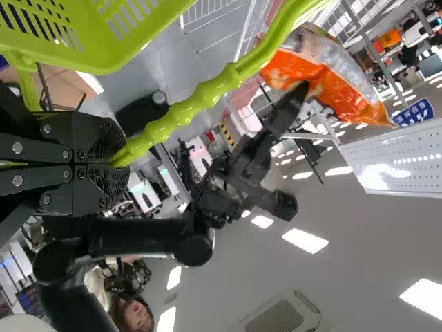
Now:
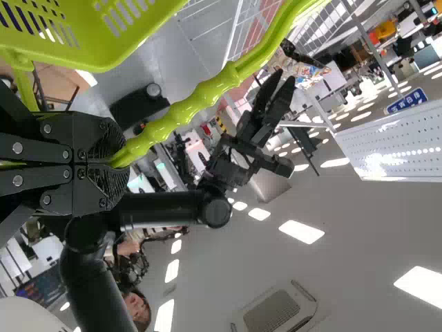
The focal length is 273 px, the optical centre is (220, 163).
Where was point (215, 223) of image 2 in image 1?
moved
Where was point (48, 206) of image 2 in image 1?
on the gripper
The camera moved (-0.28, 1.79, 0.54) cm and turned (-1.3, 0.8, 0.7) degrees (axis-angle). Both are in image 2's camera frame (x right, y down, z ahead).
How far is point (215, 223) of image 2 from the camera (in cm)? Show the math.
In image 1: it moved, so can't triangulate
Estimated depth ≈ 56.0 cm
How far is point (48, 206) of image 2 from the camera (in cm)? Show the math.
In image 1: it moves with the camera, so can't triangulate
Estimated depth ≈ 14.3 cm
